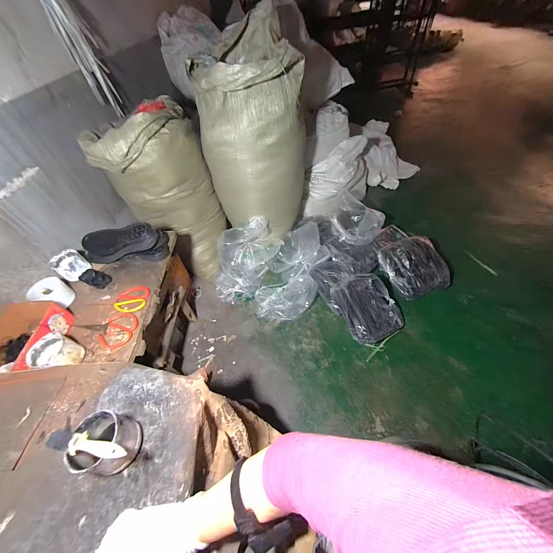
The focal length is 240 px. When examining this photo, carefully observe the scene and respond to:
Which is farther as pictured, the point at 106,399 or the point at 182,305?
the point at 182,305

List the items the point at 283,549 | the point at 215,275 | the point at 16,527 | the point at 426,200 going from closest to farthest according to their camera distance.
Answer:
the point at 283,549
the point at 16,527
the point at 215,275
the point at 426,200

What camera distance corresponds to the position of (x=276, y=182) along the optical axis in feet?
3.786

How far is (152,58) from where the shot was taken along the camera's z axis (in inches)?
61.30

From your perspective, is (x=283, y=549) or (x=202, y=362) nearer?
(x=283, y=549)

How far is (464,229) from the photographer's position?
5.629ft

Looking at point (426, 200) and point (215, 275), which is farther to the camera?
point (426, 200)

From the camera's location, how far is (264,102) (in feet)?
2.918

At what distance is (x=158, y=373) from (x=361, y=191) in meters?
1.808

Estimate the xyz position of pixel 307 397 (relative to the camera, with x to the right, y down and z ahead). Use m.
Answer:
(0.131, 0.515, 1.003)

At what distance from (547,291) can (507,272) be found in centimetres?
19.7

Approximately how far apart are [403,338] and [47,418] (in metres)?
1.311

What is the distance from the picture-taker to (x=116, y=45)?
1.214 m

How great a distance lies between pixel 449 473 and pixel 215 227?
1357 millimetres

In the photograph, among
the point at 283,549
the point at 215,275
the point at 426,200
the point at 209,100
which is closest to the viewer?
the point at 283,549

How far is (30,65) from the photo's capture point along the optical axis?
77.4cm

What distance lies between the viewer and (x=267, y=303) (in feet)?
4.246

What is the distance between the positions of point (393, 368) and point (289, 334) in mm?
494

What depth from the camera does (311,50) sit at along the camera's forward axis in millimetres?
1353

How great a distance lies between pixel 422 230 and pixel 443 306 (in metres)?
0.970

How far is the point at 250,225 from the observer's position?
1262 mm

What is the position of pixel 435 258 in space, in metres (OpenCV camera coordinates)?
(0.817, -0.095, 1.215)

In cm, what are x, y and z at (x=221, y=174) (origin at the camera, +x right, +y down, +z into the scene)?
(-26.9, -49.9, 115.4)
